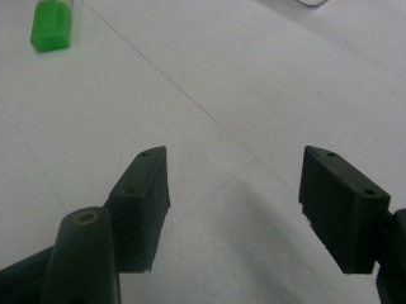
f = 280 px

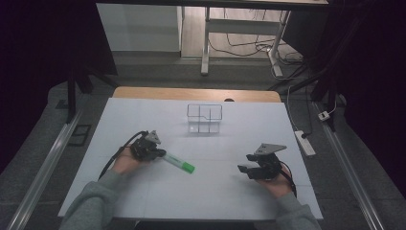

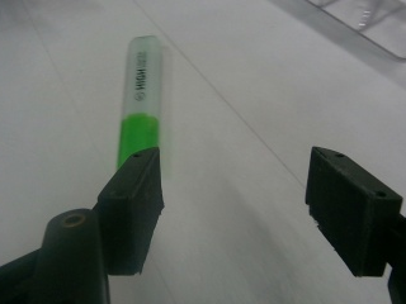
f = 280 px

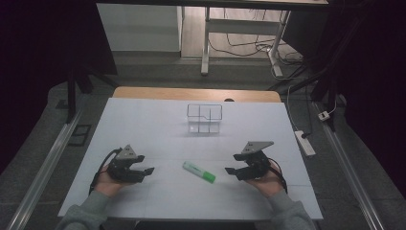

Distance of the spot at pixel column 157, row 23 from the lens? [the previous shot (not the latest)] The spot at pixel column 157, row 23 is at a depth of 0.248 m.
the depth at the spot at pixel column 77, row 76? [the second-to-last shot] The camera is separated from the spot at pixel column 77, row 76 by 0.224 m.
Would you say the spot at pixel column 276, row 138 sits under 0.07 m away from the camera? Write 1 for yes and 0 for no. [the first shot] 0
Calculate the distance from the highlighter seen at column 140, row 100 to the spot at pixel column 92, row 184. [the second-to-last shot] The distance from the highlighter seen at column 140, row 100 to the spot at pixel column 92, row 184 is 0.062 m.
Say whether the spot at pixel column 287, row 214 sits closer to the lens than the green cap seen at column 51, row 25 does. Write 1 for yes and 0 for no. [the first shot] 1
